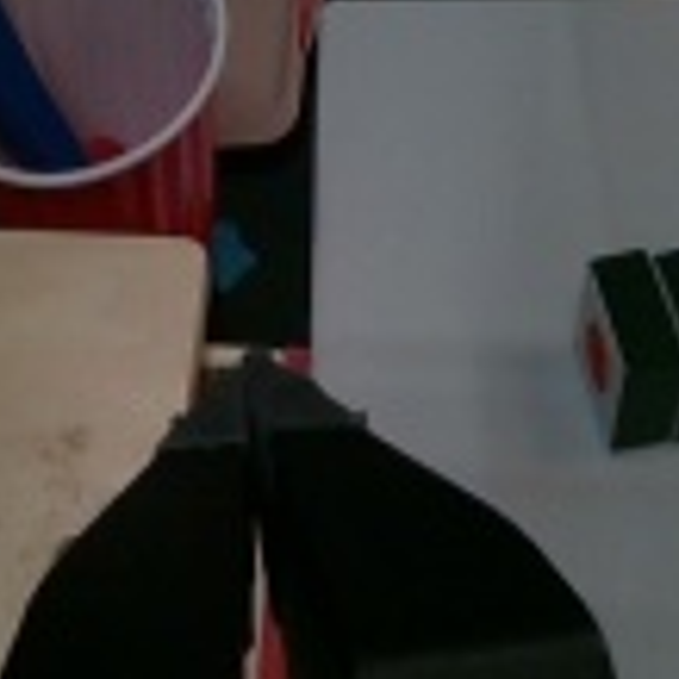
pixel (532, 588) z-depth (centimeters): 8.5
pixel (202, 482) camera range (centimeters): 10.5
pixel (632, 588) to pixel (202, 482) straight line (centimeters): 25.2
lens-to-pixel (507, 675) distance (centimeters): 7.7
